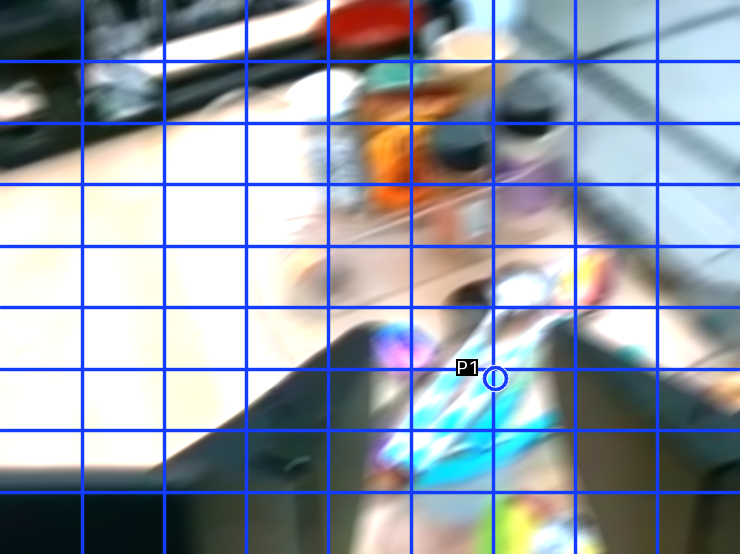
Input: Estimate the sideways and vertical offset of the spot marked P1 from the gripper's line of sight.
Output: 4.7 cm right, then 15.6 cm down
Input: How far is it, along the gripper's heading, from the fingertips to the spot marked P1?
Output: approximately 22.6 cm
